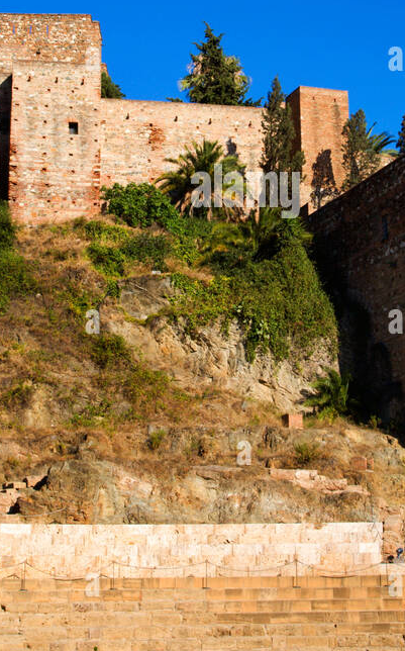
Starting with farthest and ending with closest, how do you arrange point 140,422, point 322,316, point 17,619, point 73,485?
point 322,316, point 140,422, point 73,485, point 17,619

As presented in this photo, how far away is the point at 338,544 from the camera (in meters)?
19.2

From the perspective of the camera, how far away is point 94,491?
20.1 m

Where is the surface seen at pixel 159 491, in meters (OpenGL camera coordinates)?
(-0.75, -2.88, -20.81)

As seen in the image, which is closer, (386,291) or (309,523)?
(309,523)

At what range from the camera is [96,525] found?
57.7ft

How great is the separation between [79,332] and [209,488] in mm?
6648

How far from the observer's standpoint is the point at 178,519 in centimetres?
2052

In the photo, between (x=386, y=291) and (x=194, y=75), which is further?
(x=194, y=75)

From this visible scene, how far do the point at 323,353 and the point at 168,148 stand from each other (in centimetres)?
892

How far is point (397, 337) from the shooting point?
91.3 ft

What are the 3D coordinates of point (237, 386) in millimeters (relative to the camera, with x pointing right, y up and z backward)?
(798, -1363, -26615)

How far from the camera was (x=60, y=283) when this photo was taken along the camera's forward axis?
91.0 ft

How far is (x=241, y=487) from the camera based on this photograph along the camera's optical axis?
836 inches

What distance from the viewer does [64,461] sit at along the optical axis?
20451 mm

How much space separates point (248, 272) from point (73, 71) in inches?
322

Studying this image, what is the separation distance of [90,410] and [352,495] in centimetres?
573

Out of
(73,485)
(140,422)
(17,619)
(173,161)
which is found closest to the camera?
(17,619)

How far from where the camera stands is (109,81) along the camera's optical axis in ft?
131

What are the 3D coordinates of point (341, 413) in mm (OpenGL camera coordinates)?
(3200, -2018, -27124)

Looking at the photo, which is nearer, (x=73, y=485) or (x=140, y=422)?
(x=73, y=485)

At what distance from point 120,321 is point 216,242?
14.5 feet

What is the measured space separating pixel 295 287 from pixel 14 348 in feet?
23.1
